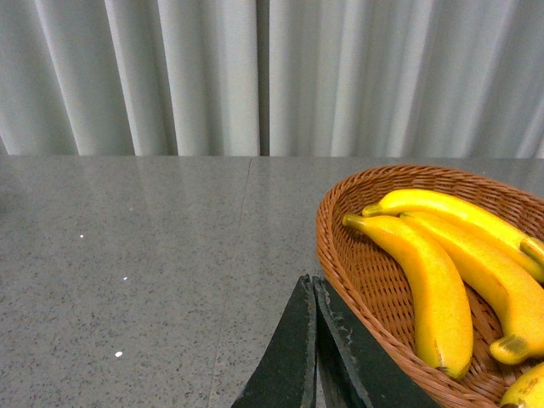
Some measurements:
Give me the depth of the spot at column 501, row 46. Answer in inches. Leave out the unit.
21.9
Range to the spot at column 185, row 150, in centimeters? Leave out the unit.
64.7
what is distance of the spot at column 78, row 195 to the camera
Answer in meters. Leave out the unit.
0.502
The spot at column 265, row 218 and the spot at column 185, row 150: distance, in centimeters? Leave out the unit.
28.1
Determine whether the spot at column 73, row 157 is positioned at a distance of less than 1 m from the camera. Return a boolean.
True
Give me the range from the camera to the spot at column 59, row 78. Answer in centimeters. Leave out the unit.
57.4
